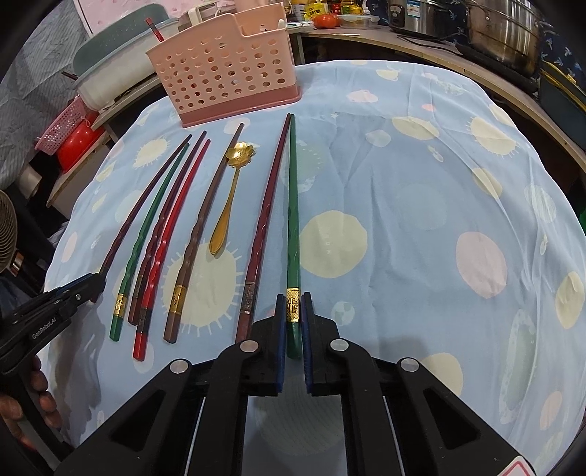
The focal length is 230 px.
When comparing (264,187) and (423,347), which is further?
(264,187)

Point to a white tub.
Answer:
[121,73]

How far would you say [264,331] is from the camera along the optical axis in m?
0.086

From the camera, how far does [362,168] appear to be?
6.76 inches

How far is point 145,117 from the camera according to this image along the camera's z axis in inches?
12.90

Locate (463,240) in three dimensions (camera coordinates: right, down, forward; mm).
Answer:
(116, -4, 124)

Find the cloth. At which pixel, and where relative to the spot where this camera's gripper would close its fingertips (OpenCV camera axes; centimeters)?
(440, 220), offset (10.1, -5.5, 0.6)

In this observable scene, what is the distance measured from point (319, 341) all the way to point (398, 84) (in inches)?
13.20

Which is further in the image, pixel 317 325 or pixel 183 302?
pixel 183 302

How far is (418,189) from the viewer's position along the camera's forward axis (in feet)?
0.497

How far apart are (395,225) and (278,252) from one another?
80 millimetres

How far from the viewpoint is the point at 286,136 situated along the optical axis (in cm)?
21.2

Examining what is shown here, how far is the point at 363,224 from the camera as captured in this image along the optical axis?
0.146 meters

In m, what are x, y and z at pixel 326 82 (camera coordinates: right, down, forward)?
(0.048, -0.244, 0.271)

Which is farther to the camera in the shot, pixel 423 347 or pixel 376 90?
pixel 376 90

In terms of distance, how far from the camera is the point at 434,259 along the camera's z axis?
12.4 cm

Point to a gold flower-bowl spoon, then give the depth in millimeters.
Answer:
[229,194], 184 millimeters

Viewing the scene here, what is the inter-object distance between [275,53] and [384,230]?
0.241 metres

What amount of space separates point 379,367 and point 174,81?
1.193ft

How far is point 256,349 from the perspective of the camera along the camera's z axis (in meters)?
0.071
